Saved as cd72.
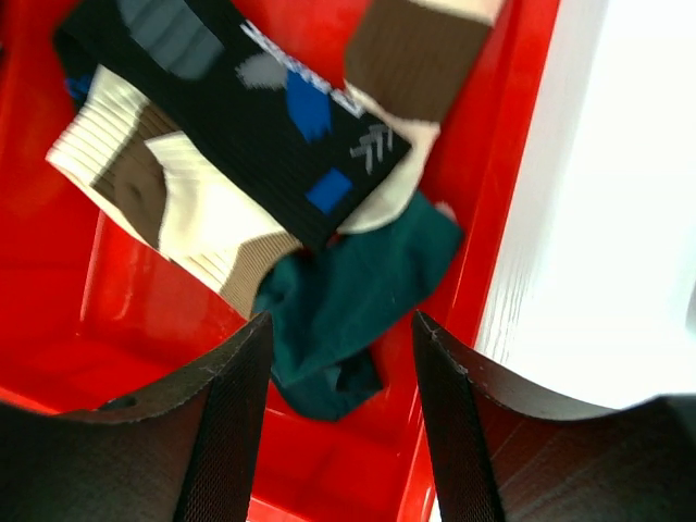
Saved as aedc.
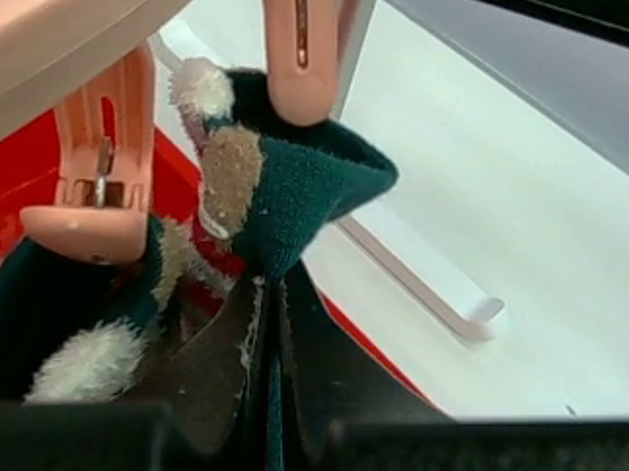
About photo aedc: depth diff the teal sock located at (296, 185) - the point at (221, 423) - 6 cm
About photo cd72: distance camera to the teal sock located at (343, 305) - 22 cm
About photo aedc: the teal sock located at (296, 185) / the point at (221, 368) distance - 5 cm
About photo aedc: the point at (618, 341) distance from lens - 57 cm
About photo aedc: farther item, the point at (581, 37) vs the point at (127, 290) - the point at (581, 37)
